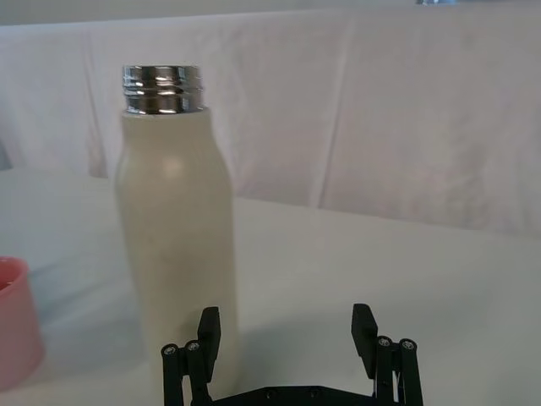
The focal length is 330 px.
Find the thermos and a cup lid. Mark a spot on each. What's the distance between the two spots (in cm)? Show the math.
Thermos: at (172, 229), depth: about 18.7 cm
Cup lid: at (15, 320), depth: about 23.6 cm
Offset in the image plane: about 14.6 cm
Depth offset = 23.6 - 18.7 = 4.9 cm
Straight-line distance = sqrt(offset in the image plane^2 + depth offset^2) = sqrt(14.6^2 + 4.9^2) = 15.4 cm
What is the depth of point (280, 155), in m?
0.61
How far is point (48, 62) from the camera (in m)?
0.71
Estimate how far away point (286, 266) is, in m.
0.41
